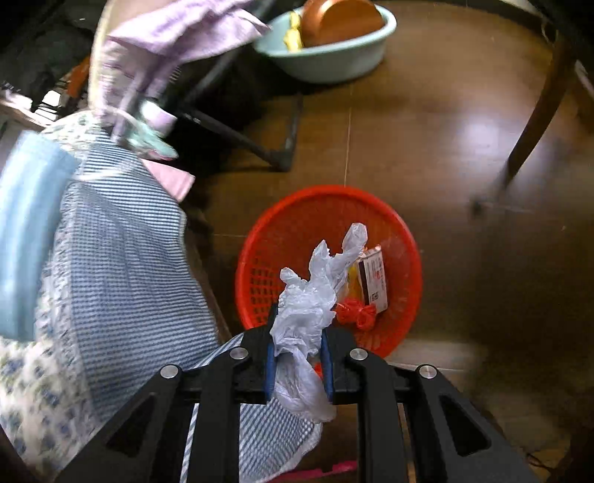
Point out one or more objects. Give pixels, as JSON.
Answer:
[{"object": "round red plastic mesh basket", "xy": [281, 237]}, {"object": "crumpled clear plastic glove", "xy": [316, 297]}]

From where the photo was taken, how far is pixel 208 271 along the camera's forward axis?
0.546 m

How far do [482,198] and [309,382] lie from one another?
0.435 m

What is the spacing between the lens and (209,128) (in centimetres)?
33.3

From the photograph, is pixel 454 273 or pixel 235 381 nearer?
pixel 235 381

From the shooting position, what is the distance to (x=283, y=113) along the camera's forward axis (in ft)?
1.786

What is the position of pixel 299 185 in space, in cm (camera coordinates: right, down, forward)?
(0.3, -14.6, 47.9)

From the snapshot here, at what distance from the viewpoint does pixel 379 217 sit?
0.234 m

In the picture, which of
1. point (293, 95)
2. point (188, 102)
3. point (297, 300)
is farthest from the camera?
point (293, 95)

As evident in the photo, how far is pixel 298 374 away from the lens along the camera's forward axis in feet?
0.311

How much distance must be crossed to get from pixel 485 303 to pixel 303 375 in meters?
0.374

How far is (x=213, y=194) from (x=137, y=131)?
311mm

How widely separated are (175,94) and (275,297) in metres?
0.346

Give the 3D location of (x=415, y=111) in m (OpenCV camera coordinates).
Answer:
(0.265, -0.320, 0.394)

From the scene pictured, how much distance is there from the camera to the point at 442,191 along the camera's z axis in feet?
1.155

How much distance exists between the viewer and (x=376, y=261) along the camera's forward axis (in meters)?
0.322

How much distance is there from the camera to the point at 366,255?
1.031 ft

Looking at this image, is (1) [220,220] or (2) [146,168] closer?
(2) [146,168]
